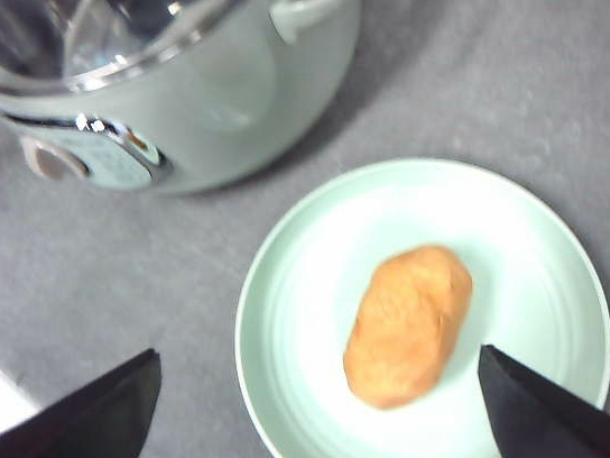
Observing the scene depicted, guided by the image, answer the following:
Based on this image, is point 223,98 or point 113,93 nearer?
point 113,93

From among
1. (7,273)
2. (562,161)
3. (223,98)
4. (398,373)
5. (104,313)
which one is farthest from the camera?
(7,273)

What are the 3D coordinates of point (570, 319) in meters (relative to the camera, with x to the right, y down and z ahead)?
(0.142, 0.048, 0.267)

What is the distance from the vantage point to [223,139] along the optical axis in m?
0.298

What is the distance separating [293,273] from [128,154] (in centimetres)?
11.9

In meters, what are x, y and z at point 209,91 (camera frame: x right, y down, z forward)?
(-0.049, -0.071, 0.266)

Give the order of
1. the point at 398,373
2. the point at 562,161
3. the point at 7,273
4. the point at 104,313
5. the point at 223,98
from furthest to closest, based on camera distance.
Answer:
the point at 7,273 → the point at 104,313 → the point at 562,161 → the point at 223,98 → the point at 398,373

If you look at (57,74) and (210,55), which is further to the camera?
(57,74)

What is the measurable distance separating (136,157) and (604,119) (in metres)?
0.282

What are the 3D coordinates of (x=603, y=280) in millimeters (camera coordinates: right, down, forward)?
(167, 29, 280)

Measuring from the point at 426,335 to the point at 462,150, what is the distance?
14.3 cm

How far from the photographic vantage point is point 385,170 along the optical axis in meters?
0.311

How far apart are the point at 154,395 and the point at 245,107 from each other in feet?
0.649

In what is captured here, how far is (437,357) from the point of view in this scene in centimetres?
23.7

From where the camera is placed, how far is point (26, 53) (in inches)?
13.47

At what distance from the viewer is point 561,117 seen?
1.044ft

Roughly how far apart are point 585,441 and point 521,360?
0.207 meters

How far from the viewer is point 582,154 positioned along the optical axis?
12.08 inches

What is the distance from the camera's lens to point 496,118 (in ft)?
1.084

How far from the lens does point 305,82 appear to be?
30.2cm

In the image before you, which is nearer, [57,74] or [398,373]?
[398,373]

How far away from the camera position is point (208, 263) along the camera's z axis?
1.156ft

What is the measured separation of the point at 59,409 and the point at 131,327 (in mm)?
270
